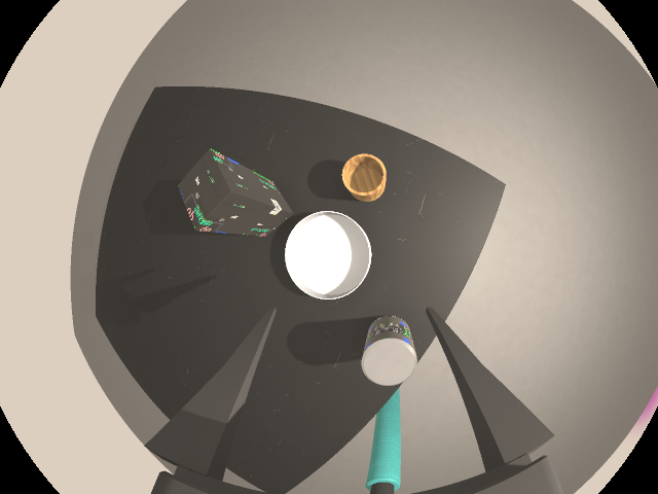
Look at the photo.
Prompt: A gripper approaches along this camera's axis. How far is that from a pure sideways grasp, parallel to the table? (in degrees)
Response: 76

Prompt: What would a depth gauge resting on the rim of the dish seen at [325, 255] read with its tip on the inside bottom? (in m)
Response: 0.027

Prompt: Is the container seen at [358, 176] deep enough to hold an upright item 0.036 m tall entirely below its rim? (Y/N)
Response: Y.

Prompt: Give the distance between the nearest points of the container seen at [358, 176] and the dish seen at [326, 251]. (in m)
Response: 0.034

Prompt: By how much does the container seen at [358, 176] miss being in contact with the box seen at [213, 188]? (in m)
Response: 0.108

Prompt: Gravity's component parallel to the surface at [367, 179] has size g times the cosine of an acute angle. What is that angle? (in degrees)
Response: 90

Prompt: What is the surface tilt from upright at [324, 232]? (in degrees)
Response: 90

